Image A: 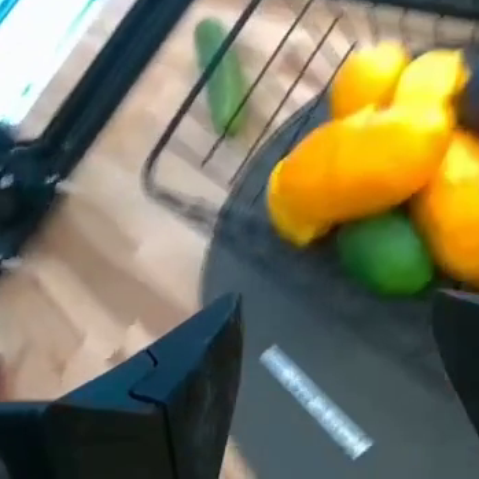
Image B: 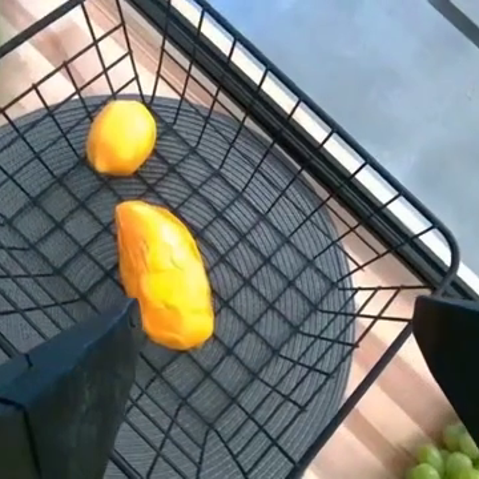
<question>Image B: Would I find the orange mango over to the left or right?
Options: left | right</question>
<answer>left</answer>
